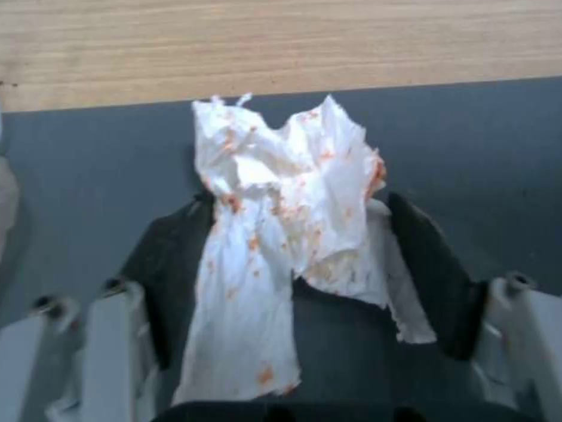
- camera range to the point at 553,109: 16 centimetres
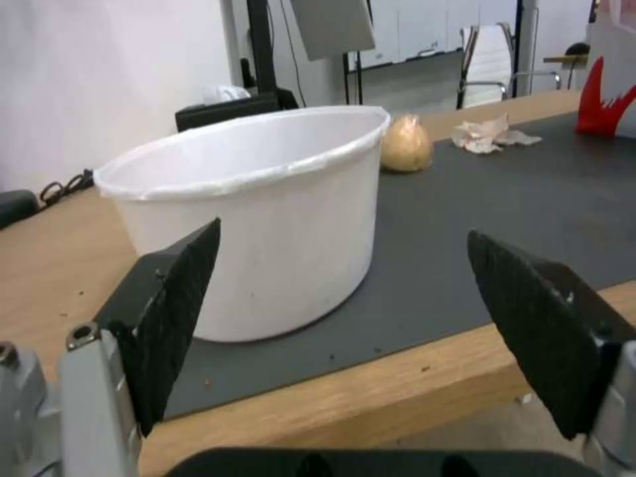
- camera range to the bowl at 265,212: 17 centimetres
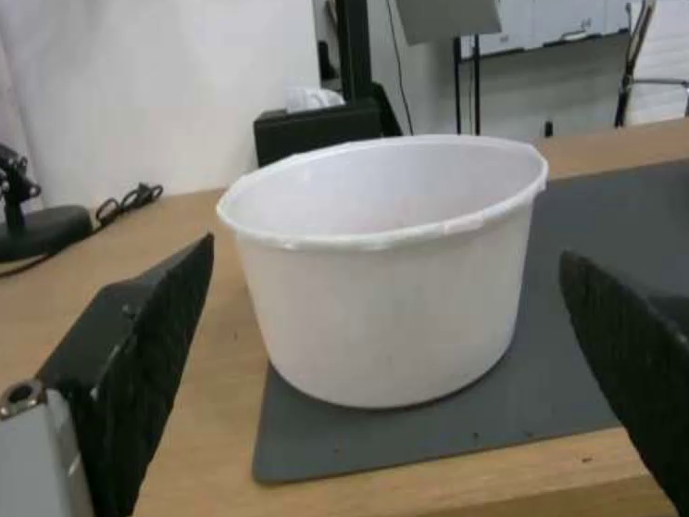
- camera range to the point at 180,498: 24 centimetres
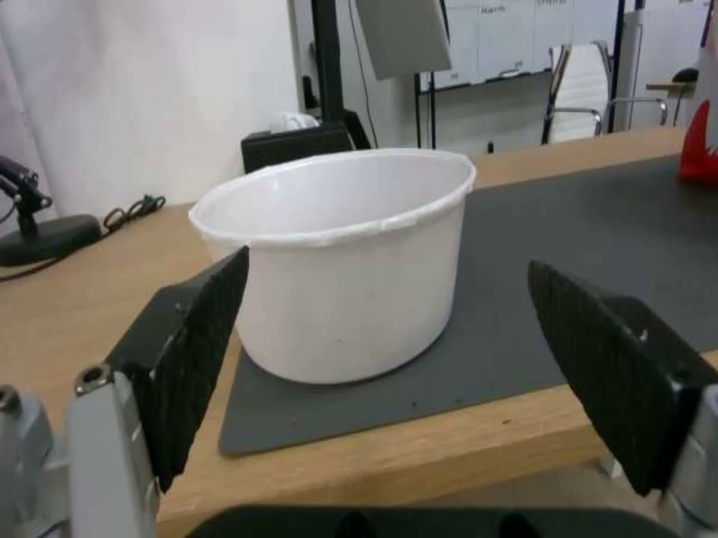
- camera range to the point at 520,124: 321 centimetres
